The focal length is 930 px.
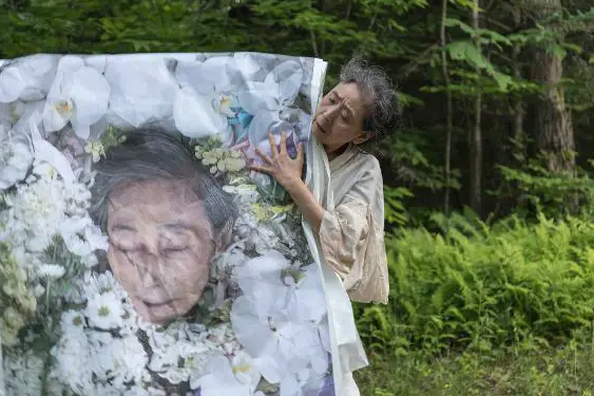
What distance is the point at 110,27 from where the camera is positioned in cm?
668

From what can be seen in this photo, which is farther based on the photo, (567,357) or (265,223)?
(567,357)

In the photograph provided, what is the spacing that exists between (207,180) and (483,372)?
3.24 m

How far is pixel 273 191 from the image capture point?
2912 millimetres

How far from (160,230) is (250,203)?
0.29m

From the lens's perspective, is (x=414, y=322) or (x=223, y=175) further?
(x=414, y=322)

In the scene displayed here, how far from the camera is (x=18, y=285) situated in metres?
2.84

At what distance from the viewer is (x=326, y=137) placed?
2991 millimetres

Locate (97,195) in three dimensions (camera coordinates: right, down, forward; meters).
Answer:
(-0.62, -0.01, 2.90)

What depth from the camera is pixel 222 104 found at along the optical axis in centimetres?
290

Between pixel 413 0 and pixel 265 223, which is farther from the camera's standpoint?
pixel 413 0

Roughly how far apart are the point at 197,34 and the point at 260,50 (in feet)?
1.98

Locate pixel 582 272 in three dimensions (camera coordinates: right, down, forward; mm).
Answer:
(2051, 537, 6704)

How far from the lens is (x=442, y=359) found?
5.88 m

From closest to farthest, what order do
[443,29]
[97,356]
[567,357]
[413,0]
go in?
[97,356]
[567,357]
[413,0]
[443,29]

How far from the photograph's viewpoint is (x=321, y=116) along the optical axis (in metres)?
2.98

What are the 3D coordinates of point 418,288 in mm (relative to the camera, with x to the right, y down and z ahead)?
(859, 642, 6612)

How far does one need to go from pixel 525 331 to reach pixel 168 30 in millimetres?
3255

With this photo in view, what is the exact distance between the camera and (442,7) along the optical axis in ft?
28.8

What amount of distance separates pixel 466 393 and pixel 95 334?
291cm

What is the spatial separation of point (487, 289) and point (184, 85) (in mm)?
4025

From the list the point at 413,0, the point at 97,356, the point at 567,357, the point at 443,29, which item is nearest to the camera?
the point at 97,356

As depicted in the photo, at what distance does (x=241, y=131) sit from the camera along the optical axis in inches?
114
